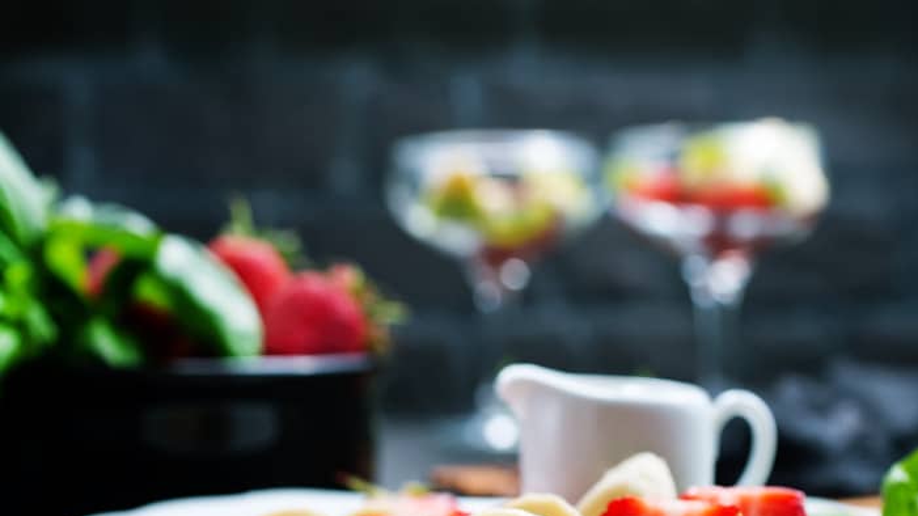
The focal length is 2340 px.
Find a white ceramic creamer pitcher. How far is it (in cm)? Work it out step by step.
Position in the image: (626, 427)
Opposite edges: (516, 417), (775, 435)
Apparent span = √((775 - 516)² + (435 - 417)²) = 260 px
Physical span ≈ 7.0 cm
Distance from the camera = focal length · physical span / apparent span = 2340 · 7.0 / 260 = 63.0 cm
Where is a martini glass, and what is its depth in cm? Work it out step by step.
Position in the image: (493, 229)
Opposite edges: (485, 452), (498, 130)
Apparent span = √((498 - 485)² + (452 - 130)²) = 322 px
Physical span ≈ 15.7 cm
Distance from the camera = focal length · physical span / apparent span = 2340 · 15.7 / 322 = 114.1 cm
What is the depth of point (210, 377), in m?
0.738
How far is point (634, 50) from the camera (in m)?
1.401
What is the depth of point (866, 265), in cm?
145.7
